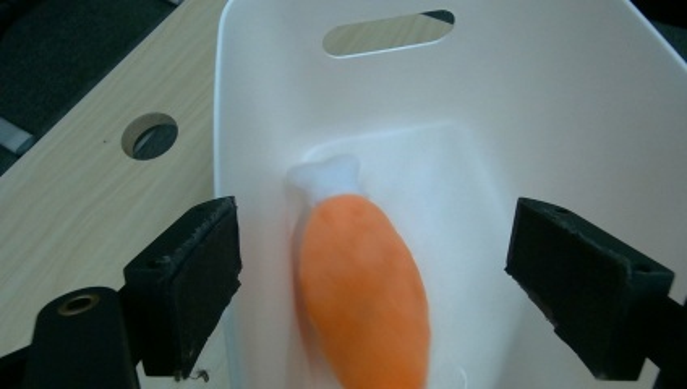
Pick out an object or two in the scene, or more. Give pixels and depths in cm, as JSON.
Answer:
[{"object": "bin floor", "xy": [486, 187], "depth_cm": 27.3}, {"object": "carrot", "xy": [365, 284], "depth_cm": 20.5}]

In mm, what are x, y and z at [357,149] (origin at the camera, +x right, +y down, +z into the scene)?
(11, -36, 286)

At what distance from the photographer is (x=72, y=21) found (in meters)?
1.266

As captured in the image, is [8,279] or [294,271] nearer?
[294,271]

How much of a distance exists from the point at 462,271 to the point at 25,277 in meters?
0.321

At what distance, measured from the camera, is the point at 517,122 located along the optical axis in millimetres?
250

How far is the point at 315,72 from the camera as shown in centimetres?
23.0

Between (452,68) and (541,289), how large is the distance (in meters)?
0.200

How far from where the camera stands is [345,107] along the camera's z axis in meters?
0.266

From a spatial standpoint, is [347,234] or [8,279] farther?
[8,279]

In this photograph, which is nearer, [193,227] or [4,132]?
[193,227]

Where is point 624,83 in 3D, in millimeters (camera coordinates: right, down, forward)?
(138, -55, 171)

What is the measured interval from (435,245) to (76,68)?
55.87 inches

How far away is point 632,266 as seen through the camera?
0.207ft

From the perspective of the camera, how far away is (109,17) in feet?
4.171

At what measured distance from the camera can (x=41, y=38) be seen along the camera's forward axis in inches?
48.81

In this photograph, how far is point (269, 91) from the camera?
215mm

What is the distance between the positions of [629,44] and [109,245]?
0.347m
